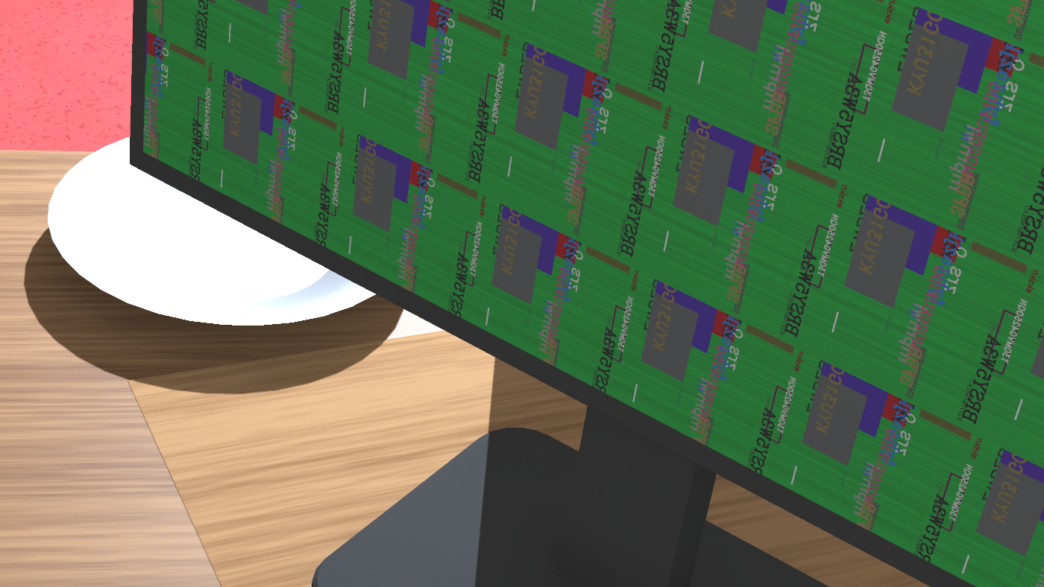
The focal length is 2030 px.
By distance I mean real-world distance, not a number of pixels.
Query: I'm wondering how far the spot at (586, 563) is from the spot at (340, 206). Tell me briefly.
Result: approx 19.4 cm
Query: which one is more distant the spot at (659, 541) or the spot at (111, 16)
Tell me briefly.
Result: The more distant is the spot at (111, 16).
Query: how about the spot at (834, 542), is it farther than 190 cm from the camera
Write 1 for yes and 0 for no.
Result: 0
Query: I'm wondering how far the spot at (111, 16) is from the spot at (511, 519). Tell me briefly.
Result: I get 178.4 cm.
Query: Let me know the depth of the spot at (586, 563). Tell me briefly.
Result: Roughly 91.1 cm from the viewpoint.
